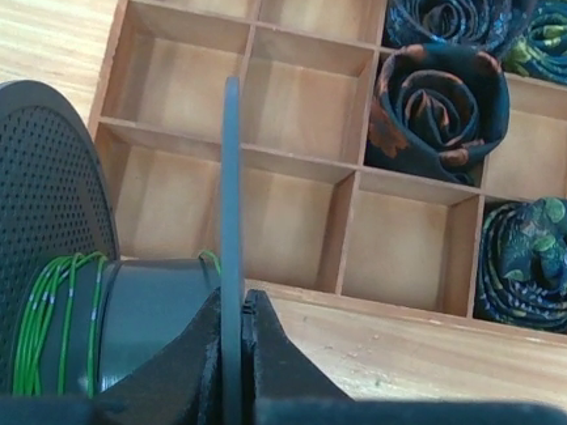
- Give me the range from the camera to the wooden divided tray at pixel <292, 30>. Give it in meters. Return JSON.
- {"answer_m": 0.377}
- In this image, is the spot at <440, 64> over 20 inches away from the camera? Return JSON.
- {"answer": false}
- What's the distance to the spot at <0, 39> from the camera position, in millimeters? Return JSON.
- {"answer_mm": 401}
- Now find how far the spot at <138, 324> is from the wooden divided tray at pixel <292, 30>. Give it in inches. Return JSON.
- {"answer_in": 10.6}
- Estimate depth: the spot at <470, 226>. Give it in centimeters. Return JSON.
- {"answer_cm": 37.5}
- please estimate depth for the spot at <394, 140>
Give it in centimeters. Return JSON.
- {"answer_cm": 34.5}
